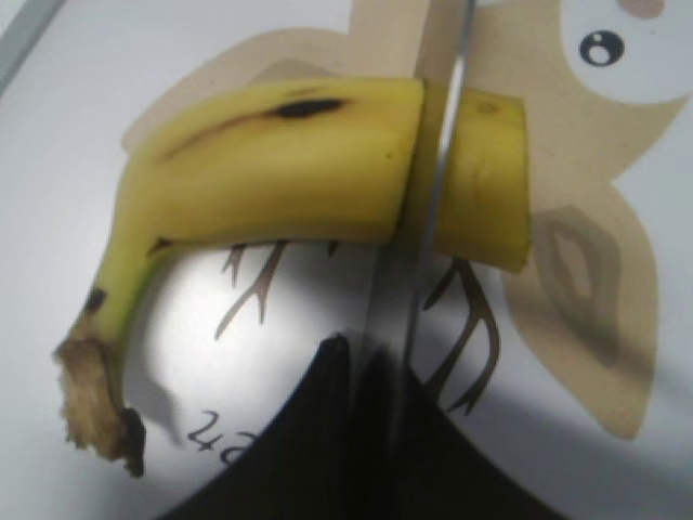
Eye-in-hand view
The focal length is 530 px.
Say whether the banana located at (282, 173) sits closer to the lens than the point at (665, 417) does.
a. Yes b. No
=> a.
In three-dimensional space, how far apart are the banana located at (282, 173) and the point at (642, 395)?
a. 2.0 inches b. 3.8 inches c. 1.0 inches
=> b.
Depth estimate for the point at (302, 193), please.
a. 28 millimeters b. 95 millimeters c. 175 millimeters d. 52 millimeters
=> b.
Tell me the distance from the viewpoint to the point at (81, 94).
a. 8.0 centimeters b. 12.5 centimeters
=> b.
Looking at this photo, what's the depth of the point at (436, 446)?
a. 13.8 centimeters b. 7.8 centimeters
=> b.
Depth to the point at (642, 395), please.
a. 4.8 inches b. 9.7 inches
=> a.
